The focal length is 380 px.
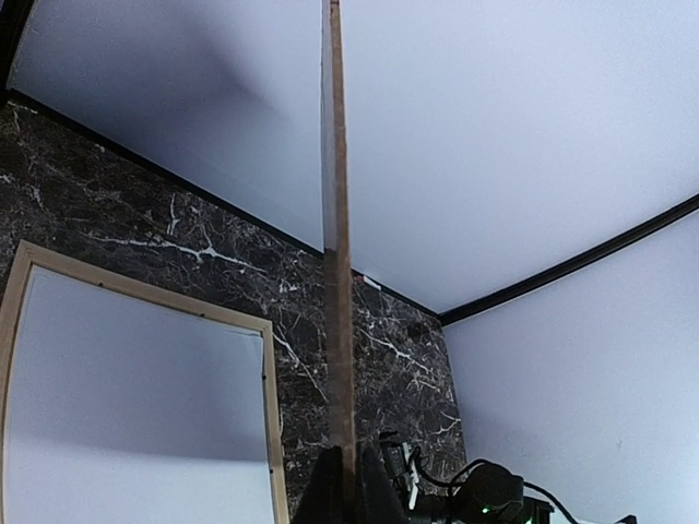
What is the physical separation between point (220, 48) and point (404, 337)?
69.8 cm

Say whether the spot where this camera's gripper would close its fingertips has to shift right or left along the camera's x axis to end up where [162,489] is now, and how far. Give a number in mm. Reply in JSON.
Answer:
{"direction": "left", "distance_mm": 188}

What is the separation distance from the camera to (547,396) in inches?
33.40

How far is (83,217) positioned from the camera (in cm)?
36.7

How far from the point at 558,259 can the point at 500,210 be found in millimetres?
360

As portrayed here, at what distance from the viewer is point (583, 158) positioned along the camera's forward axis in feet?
1.903

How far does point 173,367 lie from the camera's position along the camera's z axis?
0.391 meters

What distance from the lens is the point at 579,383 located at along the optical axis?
80.4cm

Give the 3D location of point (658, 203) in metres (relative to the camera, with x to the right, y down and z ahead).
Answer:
(0.820, -0.155, 0.715)

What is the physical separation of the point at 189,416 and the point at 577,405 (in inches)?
35.58

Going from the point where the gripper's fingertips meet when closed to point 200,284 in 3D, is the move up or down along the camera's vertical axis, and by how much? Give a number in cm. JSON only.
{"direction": "up", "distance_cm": 2.7}

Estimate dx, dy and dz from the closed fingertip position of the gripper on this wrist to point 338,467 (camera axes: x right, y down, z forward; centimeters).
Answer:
(-0.3, -0.7, -1.4)

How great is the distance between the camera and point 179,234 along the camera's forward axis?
47.7 centimetres

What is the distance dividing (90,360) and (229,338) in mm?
192

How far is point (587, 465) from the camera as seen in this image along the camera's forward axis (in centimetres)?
70.4

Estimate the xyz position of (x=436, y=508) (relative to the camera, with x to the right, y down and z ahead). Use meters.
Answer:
(0.114, 0.289, 0.369)

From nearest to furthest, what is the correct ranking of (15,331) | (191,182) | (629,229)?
(15,331) → (191,182) → (629,229)

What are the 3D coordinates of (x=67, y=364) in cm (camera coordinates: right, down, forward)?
(-27.0, 9.9, 29.4)

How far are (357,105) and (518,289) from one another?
0.769 meters

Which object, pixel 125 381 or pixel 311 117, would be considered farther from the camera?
pixel 311 117

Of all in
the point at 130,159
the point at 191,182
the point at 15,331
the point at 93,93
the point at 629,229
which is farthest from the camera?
the point at 629,229

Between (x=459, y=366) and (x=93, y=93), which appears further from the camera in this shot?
(x=459, y=366)

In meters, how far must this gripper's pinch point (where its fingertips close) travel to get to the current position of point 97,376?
0.340

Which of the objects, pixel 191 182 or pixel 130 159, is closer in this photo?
pixel 130 159

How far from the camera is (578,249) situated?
874 mm

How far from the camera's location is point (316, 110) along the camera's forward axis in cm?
46.9

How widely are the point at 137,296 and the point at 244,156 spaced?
25.0 cm
